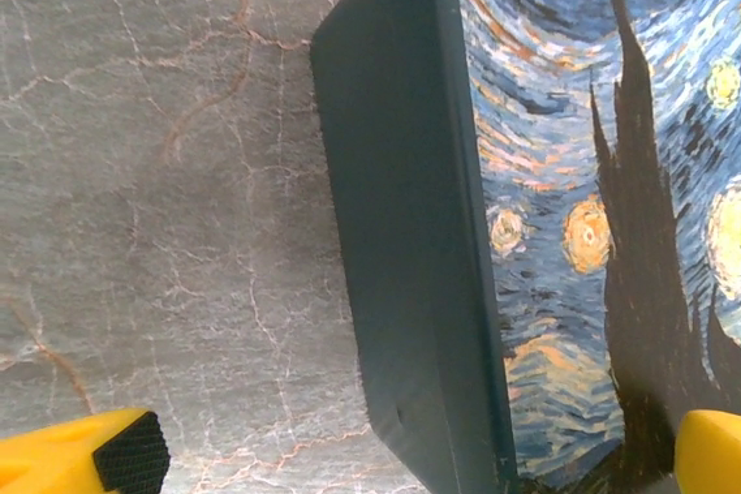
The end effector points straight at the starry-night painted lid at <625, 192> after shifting 3.3 centimetres right and 4.4 centimetres up.
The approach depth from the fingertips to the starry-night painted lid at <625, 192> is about 0.8 centimetres.
